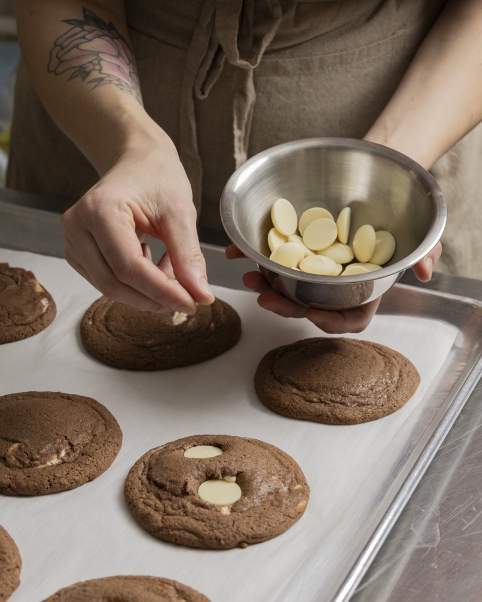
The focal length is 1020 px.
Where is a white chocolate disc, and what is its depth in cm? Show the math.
Position in the image: (219, 492)
Opposite edges: (198, 490), (240, 494)
Size in the image = sqrt((240 - 198)**2 + (494 - 490)**2) = 42 px
Real size ~ 2.3 cm
Depth = focal length * real size / size in the image = 1020 * 2.3 / 42 = 55.9 cm
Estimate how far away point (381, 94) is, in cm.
71.3
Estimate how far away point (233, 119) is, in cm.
70.7
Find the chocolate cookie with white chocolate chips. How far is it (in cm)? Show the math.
Position in the image: (216, 491)
Opposite edges: (124, 491), (308, 492)
Size in the image = sqrt((308 - 124)**2 + (492 - 491)**2) = 184 px
Real size ~ 9.7 cm
Depth = focal length * real size / size in the image = 1020 * 9.7 / 184 = 53.8 cm
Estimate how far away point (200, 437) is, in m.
0.569
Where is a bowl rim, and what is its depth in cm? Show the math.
Position in the image: (333, 144)
Opposite edges: (220, 203), (446, 214)
Size in the image = sqrt((446 - 220)**2 + (214 - 203)**2) = 226 px
Real size ~ 12.9 cm
Depth = focal length * real size / size in the image = 1020 * 12.9 / 226 = 58.2 cm
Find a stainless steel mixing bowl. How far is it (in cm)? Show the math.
Position in the image: (334, 190)
Opposite edges: (220, 206), (445, 216)
Size in the image = sqrt((445 - 220)**2 + (216 - 206)**2) = 225 px
Real size ~ 13.5 cm
Depth = focal length * real size / size in the image = 1020 * 13.5 / 225 = 61.2 cm
